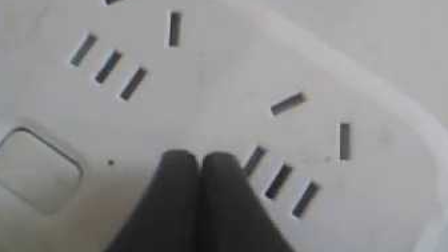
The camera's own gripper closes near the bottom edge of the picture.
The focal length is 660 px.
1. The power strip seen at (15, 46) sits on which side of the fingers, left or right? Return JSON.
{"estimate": "left"}
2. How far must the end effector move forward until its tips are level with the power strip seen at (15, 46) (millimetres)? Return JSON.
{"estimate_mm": 33}
